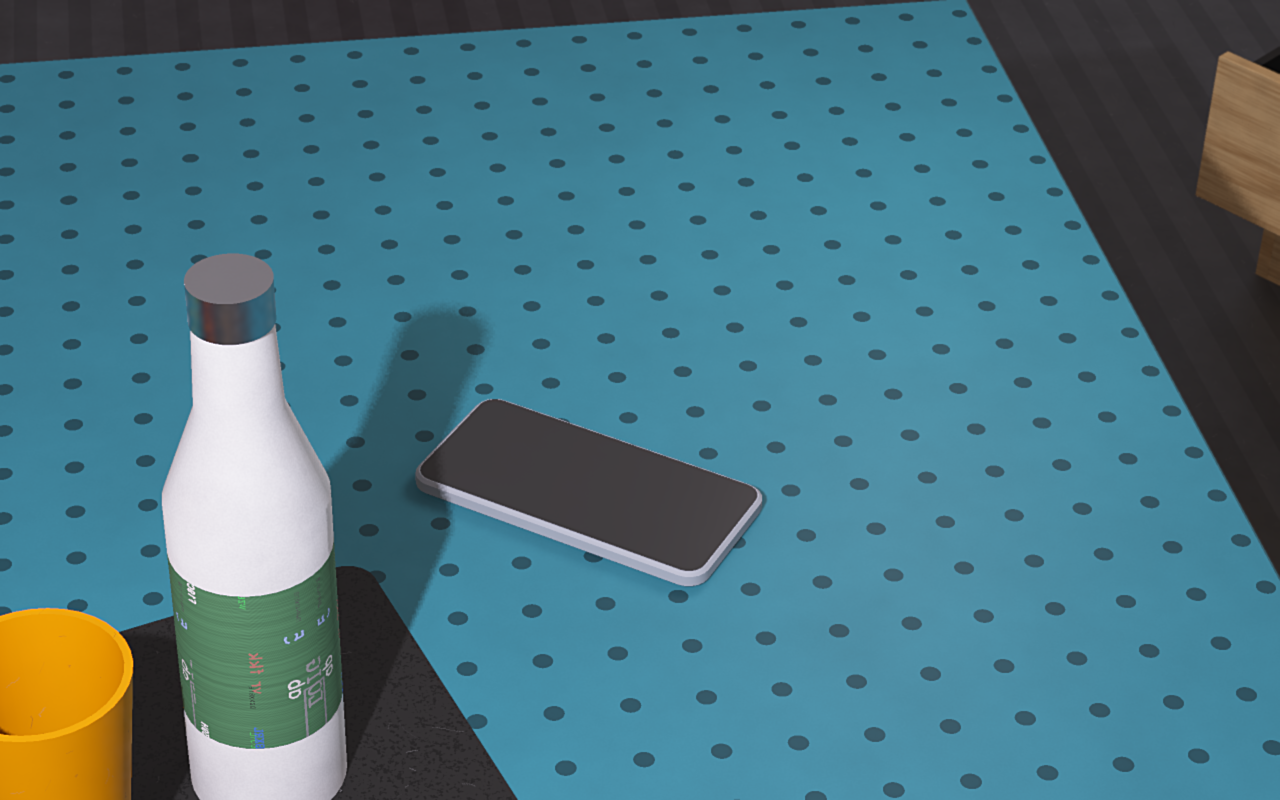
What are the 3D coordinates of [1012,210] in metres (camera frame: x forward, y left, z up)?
(1.403, -0.188, 0.096)

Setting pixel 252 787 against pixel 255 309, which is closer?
pixel 255 309

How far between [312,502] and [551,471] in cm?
24.7

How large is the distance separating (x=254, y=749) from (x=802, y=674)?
0.758 feet

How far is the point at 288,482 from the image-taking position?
970mm

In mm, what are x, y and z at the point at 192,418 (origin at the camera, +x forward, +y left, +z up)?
(966, 156, -6)

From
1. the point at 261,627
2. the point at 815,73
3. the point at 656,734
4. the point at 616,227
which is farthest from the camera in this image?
the point at 815,73

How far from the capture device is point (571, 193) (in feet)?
4.61

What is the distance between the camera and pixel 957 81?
1.50 metres

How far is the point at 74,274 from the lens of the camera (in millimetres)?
1340

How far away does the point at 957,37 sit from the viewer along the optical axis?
1.54 m

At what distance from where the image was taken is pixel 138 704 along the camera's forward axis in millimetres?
1103

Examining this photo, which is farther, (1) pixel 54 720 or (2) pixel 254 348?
(1) pixel 54 720

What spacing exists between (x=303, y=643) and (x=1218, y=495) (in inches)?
17.23

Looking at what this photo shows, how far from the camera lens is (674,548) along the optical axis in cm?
117.4

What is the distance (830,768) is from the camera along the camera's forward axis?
1.08 metres

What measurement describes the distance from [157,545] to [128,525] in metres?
0.02
